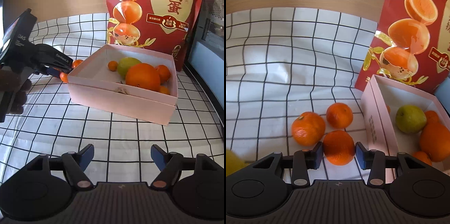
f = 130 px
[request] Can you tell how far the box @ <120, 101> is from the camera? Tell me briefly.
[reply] Approximately 22.2 centimeters.
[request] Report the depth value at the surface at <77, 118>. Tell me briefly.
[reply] Roughly 24.3 centimeters.
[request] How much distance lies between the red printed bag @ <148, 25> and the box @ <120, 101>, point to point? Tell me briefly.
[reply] I get 23.6 centimeters.
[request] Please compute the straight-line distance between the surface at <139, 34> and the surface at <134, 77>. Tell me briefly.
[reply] My estimate is 17.0 centimeters.
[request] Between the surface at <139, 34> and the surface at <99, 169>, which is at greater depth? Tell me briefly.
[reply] The farther one is the surface at <139, 34>.
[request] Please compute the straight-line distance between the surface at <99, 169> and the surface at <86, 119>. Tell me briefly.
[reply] ~10.1 centimeters
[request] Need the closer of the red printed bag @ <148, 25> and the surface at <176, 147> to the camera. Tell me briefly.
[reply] Pretty sure it's the surface at <176, 147>.
